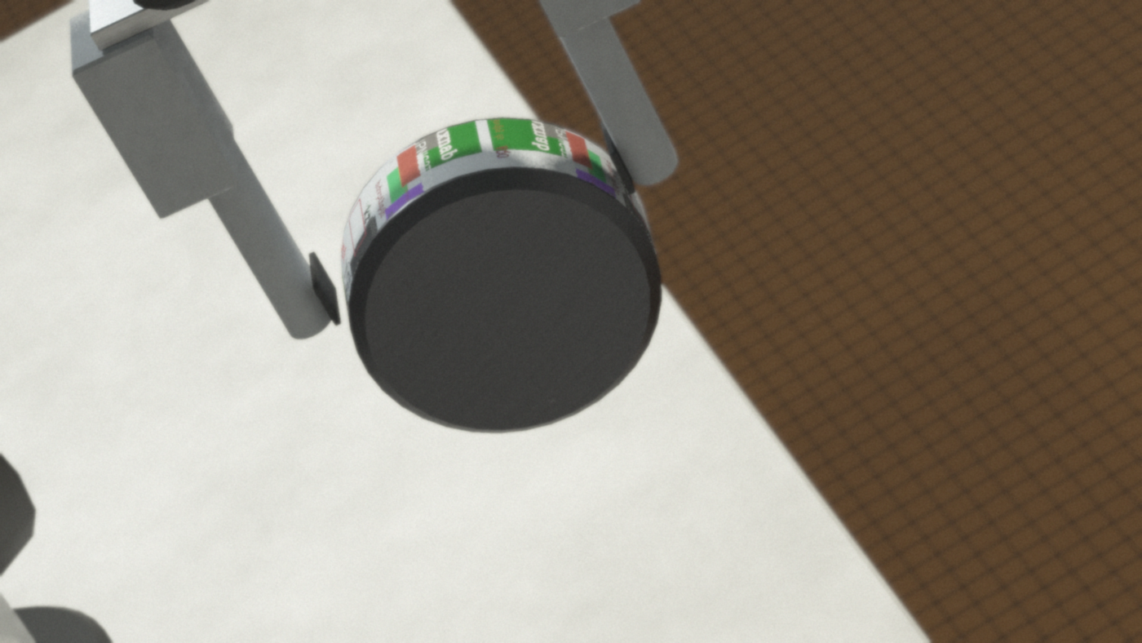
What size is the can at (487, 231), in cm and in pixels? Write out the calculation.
Actual size ≈ 8.8 cm
Opposite edges: (460, 122), (537, 427)
Apparent size = √((537 - 460)² + (427 - 122)²) = 315 px
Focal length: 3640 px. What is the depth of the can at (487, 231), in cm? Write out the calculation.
Distance = focal length · actual size / apparent size = 3640 · 8.8 / 315 = 101.7 cm
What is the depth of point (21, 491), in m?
1.322
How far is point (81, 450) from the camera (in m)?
1.537
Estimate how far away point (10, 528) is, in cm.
132.1
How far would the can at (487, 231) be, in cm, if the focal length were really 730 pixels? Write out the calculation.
Distance = focal length · actual size / apparent size = 730 · 8.8 / 315 = 20.4 cm
